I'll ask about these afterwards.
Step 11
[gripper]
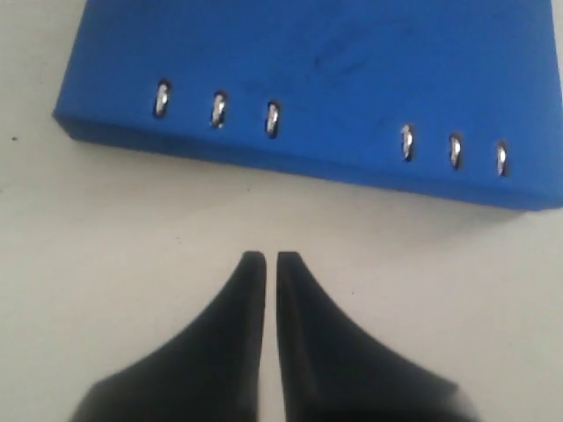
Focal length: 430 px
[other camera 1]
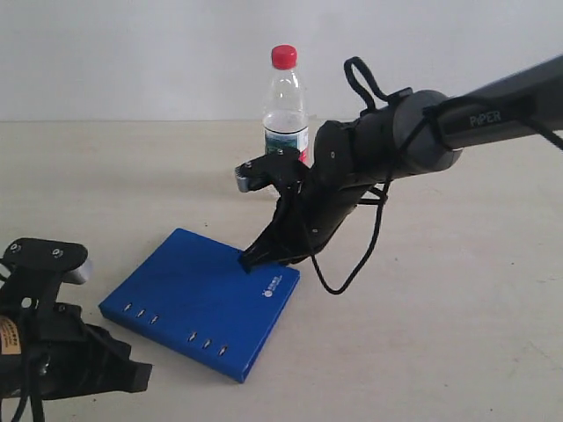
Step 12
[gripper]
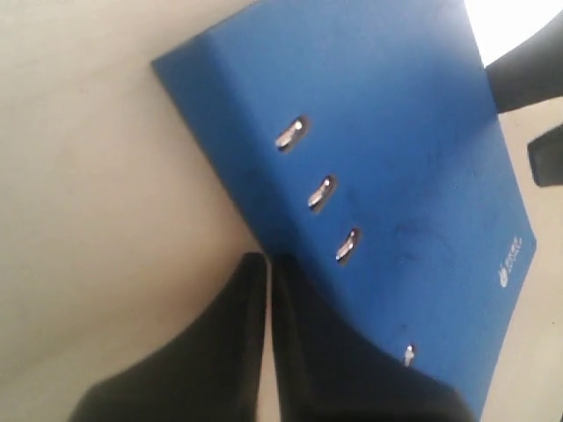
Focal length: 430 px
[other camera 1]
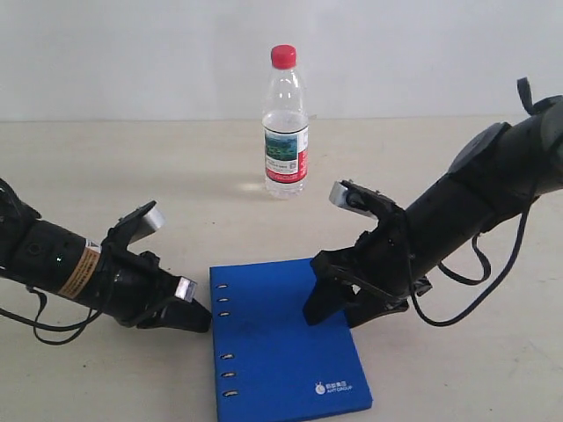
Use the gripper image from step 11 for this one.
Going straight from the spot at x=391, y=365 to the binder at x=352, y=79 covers 4.7 inches.
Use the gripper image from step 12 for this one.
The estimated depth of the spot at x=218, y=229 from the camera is 4.7 inches.
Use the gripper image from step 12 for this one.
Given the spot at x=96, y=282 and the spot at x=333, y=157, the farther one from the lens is the spot at x=333, y=157.
